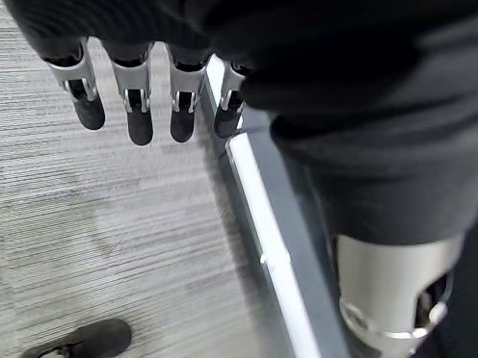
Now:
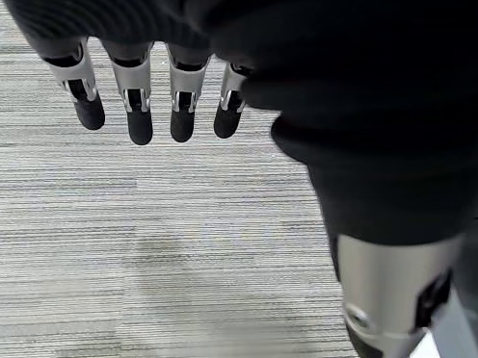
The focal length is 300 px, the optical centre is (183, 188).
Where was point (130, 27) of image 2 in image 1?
on the gripper
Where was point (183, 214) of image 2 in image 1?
[58, 149]
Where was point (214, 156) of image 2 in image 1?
hidden
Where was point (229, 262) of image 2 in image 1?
[113, 190]
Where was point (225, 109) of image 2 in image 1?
on the gripper
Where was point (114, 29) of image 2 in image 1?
on the gripper
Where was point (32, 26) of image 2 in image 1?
on the gripper
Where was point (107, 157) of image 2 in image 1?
out of view
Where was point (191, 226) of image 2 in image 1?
[69, 161]
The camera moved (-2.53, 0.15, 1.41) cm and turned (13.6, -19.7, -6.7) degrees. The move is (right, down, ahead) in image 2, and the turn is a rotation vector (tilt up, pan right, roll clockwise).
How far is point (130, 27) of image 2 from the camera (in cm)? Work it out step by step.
Same point in image 1: it moves with the camera, so can't triangulate
Estimated depth ≈ 7.6 cm
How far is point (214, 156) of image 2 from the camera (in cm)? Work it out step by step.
Same point in image 1: hidden, so can't triangulate
Estimated depth ≈ 62.9 cm
